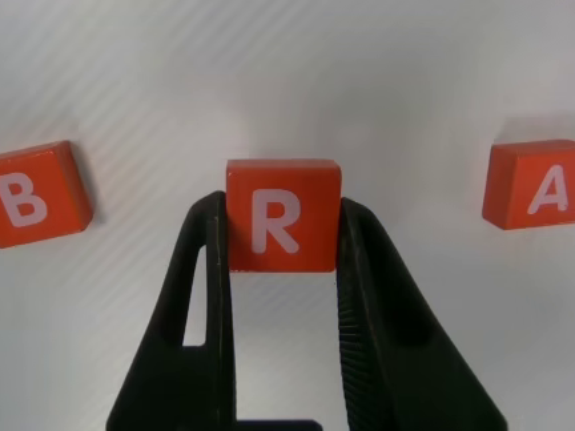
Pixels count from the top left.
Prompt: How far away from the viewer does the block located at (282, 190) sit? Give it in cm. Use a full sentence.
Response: The depth of the block located at (282, 190) is 11.5 centimeters.

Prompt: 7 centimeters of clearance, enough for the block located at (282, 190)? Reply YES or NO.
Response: YES

